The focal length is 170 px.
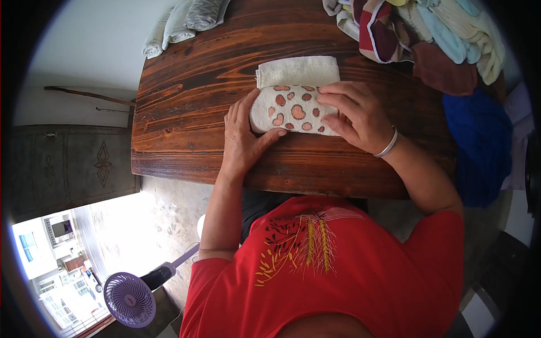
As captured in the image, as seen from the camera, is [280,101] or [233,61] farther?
[233,61]

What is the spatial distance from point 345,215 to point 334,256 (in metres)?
0.075

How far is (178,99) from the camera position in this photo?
0.371 m

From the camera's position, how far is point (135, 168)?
1.461 ft

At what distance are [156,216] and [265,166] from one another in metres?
1.809

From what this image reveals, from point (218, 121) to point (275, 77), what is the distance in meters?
0.151

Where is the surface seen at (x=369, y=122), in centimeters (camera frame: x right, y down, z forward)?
(13.1, -7.0, 20.4)

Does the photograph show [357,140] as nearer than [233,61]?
Yes

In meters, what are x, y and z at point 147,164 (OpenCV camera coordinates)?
(-0.376, -0.028, 0.420)

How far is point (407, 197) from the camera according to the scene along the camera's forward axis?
272mm

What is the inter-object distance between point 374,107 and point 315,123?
0.316ft

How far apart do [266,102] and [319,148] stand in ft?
0.409

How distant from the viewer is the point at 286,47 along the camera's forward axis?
0.299 meters

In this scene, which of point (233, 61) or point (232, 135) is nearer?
point (232, 135)

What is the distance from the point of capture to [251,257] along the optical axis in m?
0.235

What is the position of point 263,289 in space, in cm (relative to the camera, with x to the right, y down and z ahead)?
(-1.2, 14.5, 18.2)

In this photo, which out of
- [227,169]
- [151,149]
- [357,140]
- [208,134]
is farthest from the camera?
[151,149]

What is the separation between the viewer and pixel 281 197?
1.565 ft

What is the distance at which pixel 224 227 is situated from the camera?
0.322m

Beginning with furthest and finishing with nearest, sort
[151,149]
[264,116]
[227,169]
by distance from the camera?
1. [151,149]
2. [227,169]
3. [264,116]

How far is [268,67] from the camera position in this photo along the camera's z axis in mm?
303

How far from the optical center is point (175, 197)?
4.526 ft

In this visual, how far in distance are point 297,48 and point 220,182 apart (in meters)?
0.320
